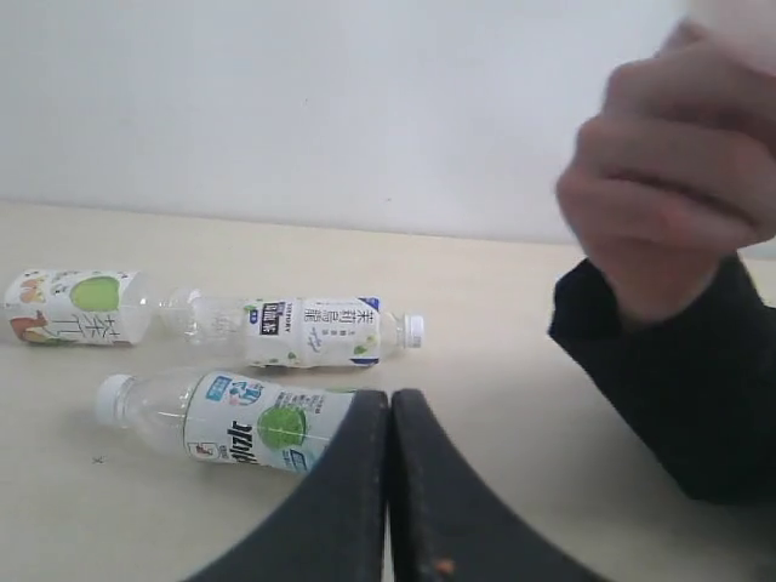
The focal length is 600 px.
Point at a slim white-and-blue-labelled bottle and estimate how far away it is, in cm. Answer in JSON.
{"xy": [297, 332], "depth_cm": 52.2}
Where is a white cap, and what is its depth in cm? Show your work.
Pixel: (112, 387)
Endpoints: (104, 423), (118, 374)
Span in the image = √((118 − 104)² + (423 − 374)²) = 51 px
Physical span ≈ 3.8 cm
Depth = focal length × physical span ÷ span in the image = 600 × 3.8 ÷ 51 = 44.7 cm
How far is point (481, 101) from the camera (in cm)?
65.6
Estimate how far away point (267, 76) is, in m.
0.679
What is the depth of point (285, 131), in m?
0.714
